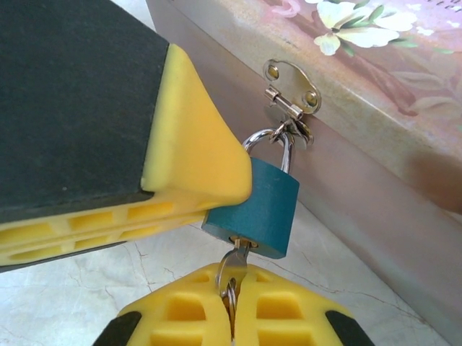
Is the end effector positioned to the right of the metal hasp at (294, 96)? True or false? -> False
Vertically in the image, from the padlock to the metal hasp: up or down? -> Up
